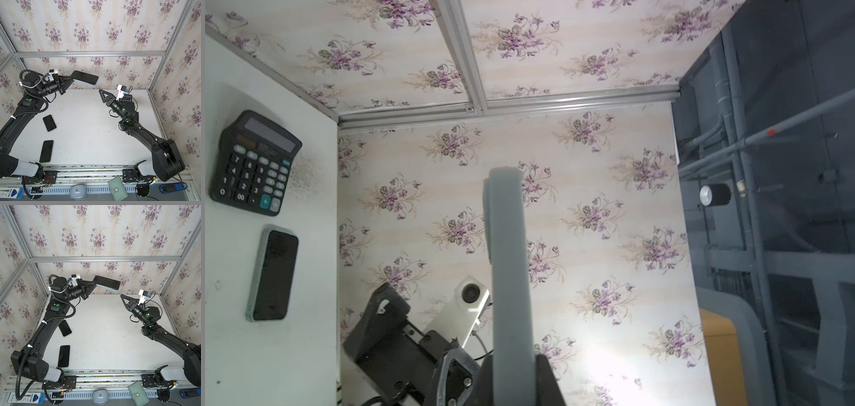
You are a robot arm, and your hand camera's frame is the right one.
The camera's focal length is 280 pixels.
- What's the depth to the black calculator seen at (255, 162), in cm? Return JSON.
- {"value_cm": 45.9}
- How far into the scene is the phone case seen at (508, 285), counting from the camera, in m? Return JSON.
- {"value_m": 0.079}
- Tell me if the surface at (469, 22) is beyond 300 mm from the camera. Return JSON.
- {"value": true}
